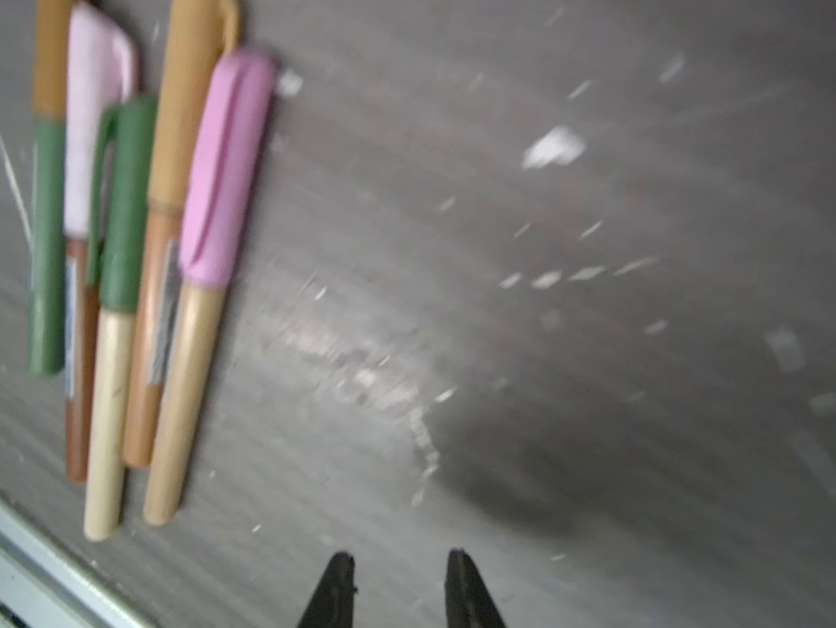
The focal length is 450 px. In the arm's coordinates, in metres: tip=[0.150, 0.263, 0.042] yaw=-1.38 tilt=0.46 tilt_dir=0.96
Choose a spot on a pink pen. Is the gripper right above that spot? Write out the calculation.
Pink pen: pixel (232, 127)
Going straight down, the gripper lands at: (439, 492)
Gap right in the picture: about -0.051 m
Gap up in the picture: about 0.091 m
Picture right, in the arm's axes = (cos(yaw), sin(yaw)) = (cos(-1.38), sin(-1.38)) = (0.190, -0.982)
Picture up, in the arm's axes = (-sin(yaw), cos(yaw)) = (0.982, 0.190)
Move = gap right * picture right + gap up * picture up = -0.051 * (0.190, -0.982) + 0.091 * (0.982, 0.190) = (0.080, 0.067) m
New position = tip + move = (0.150, 0.263) + (0.080, 0.067) = (0.230, 0.330) m
Length of the move = sqrt(0.080^2 + 0.067^2) = 0.104 m
Lined up (within 0.02 m)? 0.104 >= 0.02, so no
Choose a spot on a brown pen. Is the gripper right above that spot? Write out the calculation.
Brown pen: pixel (205, 6)
Going straight down, the gripper lands at: (439, 492)
Gap right in the picture: about -0.058 m
Gap up in the picture: about 0.120 m
Picture right, in the arm's axes = (cos(yaw), sin(yaw)) = (cos(-1.38), sin(-1.38)) = (0.190, -0.982)
Picture up, in the arm's axes = (-sin(yaw), cos(yaw)) = (0.982, 0.190)
Move = gap right * picture right + gap up * picture up = -0.058 * (0.190, -0.982) + 0.120 * (0.982, 0.190) = (0.107, 0.080) m
New position = tip + move = (0.150, 0.263) + (0.107, 0.080) = (0.257, 0.343) m
Length of the move = sqrt(0.107^2 + 0.080^2) = 0.134 m
Lined up (within 0.02 m)? 0.134 >= 0.02, so no
